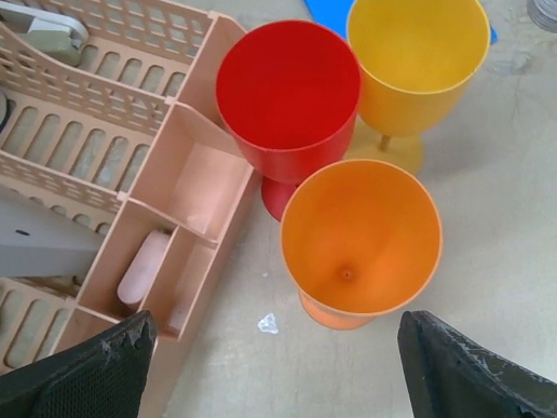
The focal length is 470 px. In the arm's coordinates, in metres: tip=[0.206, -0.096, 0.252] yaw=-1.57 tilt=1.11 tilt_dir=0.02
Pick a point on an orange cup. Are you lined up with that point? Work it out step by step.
Orange cup: pixel (363, 242)
Going straight down, the gripper lands at: (306, 354)
Gap right in the picture ≈ 0.041 m
Gap up in the picture ≈ 0.073 m
Picture right, in the arm's axes = (cos(yaw), sin(yaw)) = (cos(-1.57), sin(-1.57)) = (0.001, -1.000)
Picture up, in the arm's axes = (-sin(yaw), cos(yaw)) = (1.000, 0.001)
Move = gap right × picture right + gap up × picture up = 0.041 × (0.001, -1.000) + 0.073 × (1.000, 0.001) = (0.073, -0.041) m
New position = tip + move = (0.206, -0.096) + (0.073, -0.041) = (0.279, -0.137) m
Distance to move = √(0.073² + (-0.041)²) = 0.084 m
Lined up (within 0.02 m)? 0.084 ≥ 0.02, so no
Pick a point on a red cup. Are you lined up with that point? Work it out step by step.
Red cup: pixel (289, 72)
Going straight down, the gripper lands at: (306, 354)
Gap right in the picture ≈ -0.008 m
Gap up in the picture ≈ 0.162 m
Picture right, in the arm's axes = (cos(yaw), sin(yaw)) = (cos(-1.57), sin(-1.57)) = (0.001, -1.000)
Picture up, in the arm's axes = (-sin(yaw), cos(yaw)) = (1.000, 0.001)
Move = gap right × picture right + gap up × picture up = -0.008 × (0.001, -1.000) + 0.162 × (1.000, 0.001) = (0.162, 0.008) m
New position = tip + move = (0.206, -0.096) + (0.162, 0.008) = (0.368, -0.088) m
Distance to move = √(0.162² + 0.008²) = 0.162 m
Lined up (within 0.02 m)? 0.162 ≥ 0.02, so no
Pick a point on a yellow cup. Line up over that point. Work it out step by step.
Yellow cup: pixel (417, 31)
Going straight down, the gripper lands at: (306, 354)
Gap right in the picture ≈ 0.076 m
Gap up in the picture ≈ 0.205 m
Picture right, in the arm's axes = (cos(yaw), sin(yaw)) = (cos(-1.57), sin(-1.57)) = (0.001, -1.000)
Picture up, in the arm's axes = (-sin(yaw), cos(yaw)) = (1.000, 0.001)
Move = gap right × picture right + gap up × picture up = 0.076 × (0.001, -1.000) + 0.205 × (1.000, 0.001) = (0.205, -0.076) m
New position = tip + move = (0.206, -0.096) + (0.205, -0.076) = (0.411, -0.172) m
Distance to move = √(0.205² + (-0.076)²) = 0.219 m
Already lined up (within 0.02 m)? 0.219 ≥ 0.02, so no
